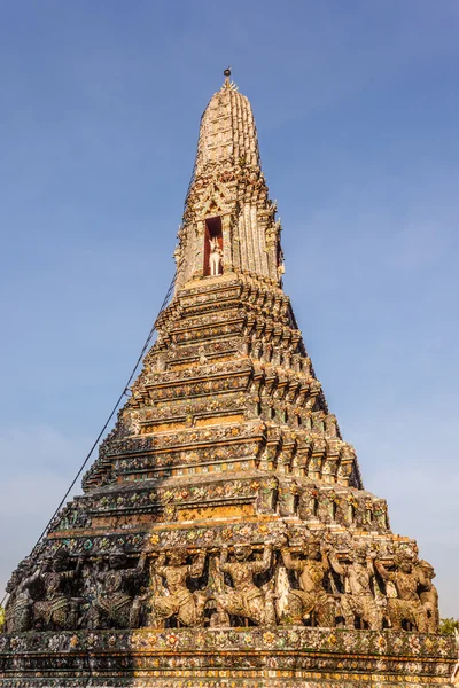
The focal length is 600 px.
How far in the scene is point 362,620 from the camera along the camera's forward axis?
35.8 ft

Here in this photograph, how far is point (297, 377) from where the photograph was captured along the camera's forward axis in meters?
16.8

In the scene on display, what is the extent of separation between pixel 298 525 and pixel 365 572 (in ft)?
4.98

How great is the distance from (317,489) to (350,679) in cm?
454

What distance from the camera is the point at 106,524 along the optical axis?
13.7 m

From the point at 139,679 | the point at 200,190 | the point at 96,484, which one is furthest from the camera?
the point at 200,190

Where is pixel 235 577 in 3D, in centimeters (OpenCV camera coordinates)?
(11, 422, 1088)

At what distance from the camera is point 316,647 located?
9445mm

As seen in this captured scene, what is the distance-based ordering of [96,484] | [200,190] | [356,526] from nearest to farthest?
[356,526] → [96,484] → [200,190]

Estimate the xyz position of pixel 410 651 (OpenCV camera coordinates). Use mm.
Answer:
(3057, 5211, 10188)

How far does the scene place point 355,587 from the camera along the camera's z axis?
448 inches

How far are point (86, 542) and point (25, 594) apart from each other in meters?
1.69

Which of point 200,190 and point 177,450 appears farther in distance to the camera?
point 200,190

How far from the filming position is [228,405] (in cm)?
1489

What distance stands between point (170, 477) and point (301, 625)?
542 cm

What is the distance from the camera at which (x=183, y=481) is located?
543 inches

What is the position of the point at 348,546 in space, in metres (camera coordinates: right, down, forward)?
(2.50, 4.26, 12.66)

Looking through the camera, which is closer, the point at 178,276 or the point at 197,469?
the point at 197,469

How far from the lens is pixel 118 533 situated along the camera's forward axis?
12977 millimetres

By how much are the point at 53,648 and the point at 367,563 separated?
6197mm

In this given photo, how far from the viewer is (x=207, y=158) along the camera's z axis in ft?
79.6

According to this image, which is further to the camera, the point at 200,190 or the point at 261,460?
the point at 200,190

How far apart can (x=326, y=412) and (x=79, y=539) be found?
9.94 m
